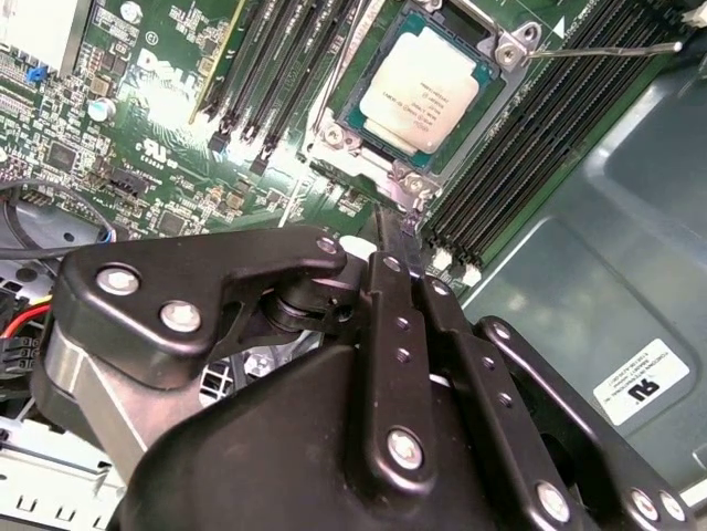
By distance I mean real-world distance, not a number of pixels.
Operator: Next, the distance between point (x=449, y=177) and point (x=139, y=292).
Robot: About 180 millimetres.
Operator: Quick one: depth of point (x=123, y=216)?
Robot: About 228 millimetres from the camera.
Operator: What distance is there between point (x=158, y=75) and point (x=703, y=139)?
Robot: roughly 230 millimetres
Operator: Can you tell how far point (x=449, y=177) is from the camera?
Robot: The camera is 222 millimetres from point (x=449, y=177).
